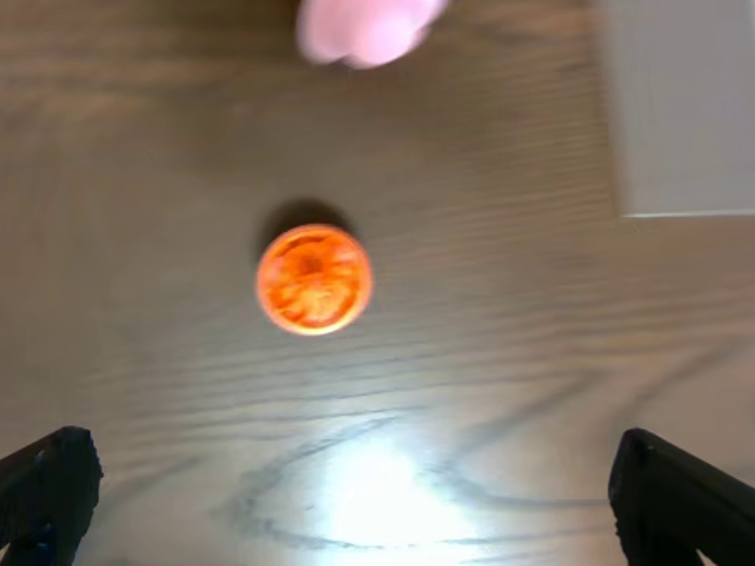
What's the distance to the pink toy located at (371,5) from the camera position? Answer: 22.8 cm
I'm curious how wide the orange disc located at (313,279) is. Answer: 5.5 cm
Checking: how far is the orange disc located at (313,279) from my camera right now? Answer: 25.9 cm
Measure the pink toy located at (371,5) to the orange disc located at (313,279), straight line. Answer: 12.3 cm
